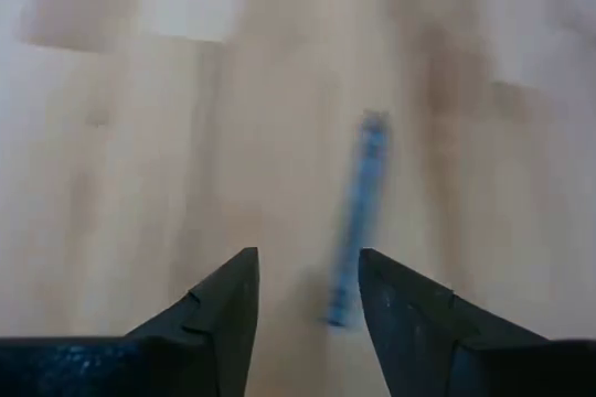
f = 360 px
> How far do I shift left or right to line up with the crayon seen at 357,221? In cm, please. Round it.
Just about 2 cm to the right.
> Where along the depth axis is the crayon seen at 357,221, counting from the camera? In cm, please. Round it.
Roughly 14 cm.
